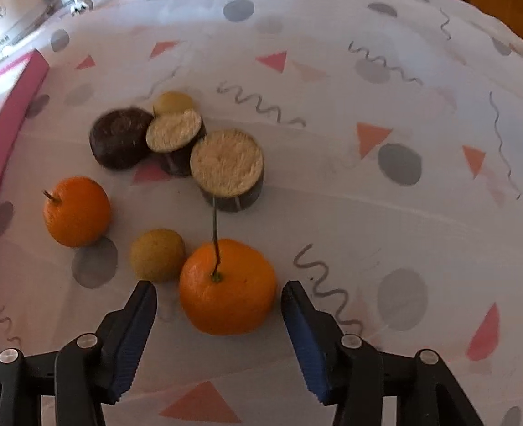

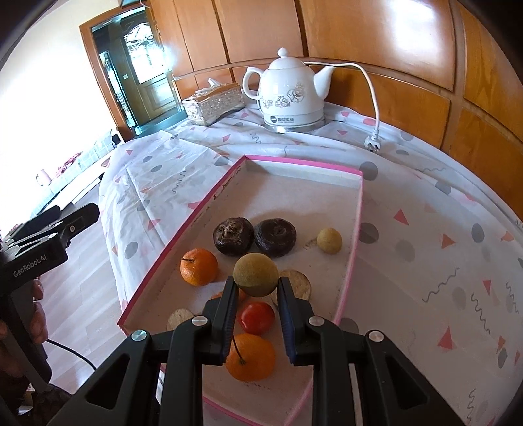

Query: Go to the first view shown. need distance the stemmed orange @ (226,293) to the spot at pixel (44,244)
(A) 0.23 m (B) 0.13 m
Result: (B) 0.13 m
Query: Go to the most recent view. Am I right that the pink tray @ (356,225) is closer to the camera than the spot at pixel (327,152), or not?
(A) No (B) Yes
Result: (B) Yes
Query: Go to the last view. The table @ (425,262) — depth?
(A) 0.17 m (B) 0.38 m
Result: (A) 0.17 m
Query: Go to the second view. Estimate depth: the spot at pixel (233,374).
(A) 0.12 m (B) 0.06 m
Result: (A) 0.12 m
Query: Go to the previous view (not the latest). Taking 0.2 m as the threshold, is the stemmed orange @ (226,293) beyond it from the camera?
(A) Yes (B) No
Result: (B) No
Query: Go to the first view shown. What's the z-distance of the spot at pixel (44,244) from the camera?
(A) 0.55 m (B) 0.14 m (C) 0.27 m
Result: (B) 0.14 m
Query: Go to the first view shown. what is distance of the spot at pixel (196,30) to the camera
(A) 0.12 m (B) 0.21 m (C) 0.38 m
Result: (B) 0.21 m
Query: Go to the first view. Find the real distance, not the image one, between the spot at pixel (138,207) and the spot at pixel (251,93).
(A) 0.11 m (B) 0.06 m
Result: (A) 0.11 m
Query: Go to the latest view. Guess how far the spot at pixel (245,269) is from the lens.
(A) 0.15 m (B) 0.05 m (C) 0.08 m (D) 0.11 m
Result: (D) 0.11 m
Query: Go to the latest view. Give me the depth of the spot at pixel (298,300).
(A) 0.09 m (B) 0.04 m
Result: (A) 0.09 m
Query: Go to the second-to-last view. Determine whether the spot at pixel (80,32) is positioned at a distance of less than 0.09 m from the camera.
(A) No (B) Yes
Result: (A) No
